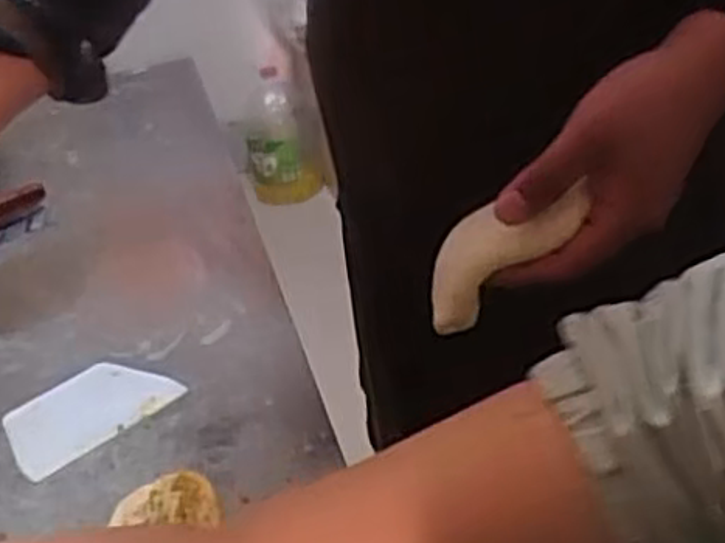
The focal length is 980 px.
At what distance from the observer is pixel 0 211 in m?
0.915

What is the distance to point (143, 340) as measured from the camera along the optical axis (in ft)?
2.331

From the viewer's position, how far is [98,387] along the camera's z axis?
67.2cm

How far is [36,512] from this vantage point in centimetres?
56.4

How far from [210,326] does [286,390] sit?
0.338 feet

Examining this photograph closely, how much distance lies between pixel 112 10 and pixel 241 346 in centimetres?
29.3

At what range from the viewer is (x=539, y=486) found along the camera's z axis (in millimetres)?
384

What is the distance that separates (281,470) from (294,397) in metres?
0.073

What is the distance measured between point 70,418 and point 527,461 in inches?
14.31

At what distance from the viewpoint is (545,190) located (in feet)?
1.772

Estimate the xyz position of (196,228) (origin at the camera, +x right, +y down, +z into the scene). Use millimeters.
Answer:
(-155, -40, 901)

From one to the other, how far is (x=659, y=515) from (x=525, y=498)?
0.048m

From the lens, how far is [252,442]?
0.605m

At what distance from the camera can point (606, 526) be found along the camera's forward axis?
38.7 cm

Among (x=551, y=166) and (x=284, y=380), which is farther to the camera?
(x=284, y=380)

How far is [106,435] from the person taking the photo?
2.032 feet

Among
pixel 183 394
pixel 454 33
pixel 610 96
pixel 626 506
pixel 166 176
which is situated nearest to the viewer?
pixel 626 506

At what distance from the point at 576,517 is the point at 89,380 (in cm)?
39.8

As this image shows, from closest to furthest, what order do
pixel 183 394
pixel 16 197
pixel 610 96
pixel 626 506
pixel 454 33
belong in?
pixel 626 506
pixel 610 96
pixel 183 394
pixel 454 33
pixel 16 197

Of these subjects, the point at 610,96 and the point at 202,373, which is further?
the point at 202,373

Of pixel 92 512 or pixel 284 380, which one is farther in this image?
pixel 284 380

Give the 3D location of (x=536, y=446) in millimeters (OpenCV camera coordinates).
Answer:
(64, 65, 383)

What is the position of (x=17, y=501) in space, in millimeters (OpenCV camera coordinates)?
(-203, 136, 570)
